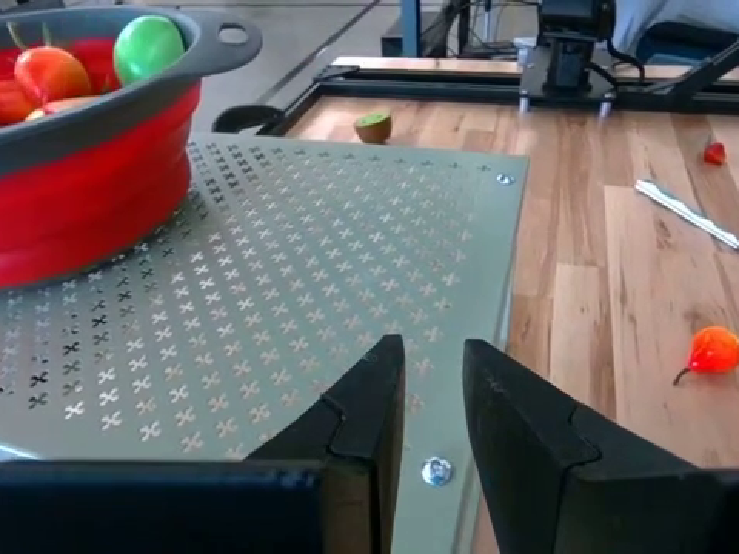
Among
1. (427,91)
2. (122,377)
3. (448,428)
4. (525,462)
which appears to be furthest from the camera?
(427,91)

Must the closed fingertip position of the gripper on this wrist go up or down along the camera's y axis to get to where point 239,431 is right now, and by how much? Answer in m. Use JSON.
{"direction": "down", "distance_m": 0.030}

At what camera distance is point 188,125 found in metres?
0.238

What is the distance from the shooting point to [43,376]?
0.610 ft

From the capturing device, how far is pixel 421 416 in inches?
6.33

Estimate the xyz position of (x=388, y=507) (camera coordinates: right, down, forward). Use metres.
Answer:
(0.003, 0.035, 0.075)

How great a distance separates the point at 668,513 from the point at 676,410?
33.9 centimetres

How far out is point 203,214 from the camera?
26.5 cm

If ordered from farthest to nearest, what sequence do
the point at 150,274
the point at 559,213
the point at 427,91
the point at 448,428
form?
the point at 427,91 → the point at 559,213 → the point at 150,274 → the point at 448,428

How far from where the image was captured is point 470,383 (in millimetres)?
97

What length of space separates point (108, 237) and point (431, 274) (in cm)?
14.3

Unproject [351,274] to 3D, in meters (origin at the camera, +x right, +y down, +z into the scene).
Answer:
(-0.007, -0.001, 0.218)

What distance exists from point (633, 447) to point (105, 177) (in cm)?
20.2

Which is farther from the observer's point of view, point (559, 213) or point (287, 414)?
point (559, 213)

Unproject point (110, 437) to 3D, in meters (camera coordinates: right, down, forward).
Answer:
(-0.084, 0.052, 0.163)

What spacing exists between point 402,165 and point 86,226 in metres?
0.162

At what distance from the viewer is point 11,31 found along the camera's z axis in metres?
0.289

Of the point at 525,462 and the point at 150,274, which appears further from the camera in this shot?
the point at 150,274

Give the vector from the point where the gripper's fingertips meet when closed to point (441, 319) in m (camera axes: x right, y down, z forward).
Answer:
(0.014, -0.003, 0.084)

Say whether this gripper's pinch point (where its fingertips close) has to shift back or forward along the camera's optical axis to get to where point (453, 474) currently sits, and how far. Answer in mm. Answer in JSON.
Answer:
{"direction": "forward", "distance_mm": 36}

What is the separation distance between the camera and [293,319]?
20.0 centimetres

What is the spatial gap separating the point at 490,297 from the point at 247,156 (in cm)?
18.7

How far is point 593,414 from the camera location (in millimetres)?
70

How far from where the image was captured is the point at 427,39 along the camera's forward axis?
191.0cm

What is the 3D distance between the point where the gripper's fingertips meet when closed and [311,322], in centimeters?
9.6

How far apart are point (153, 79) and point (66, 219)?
6.6 centimetres

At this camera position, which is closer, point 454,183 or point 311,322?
point 311,322
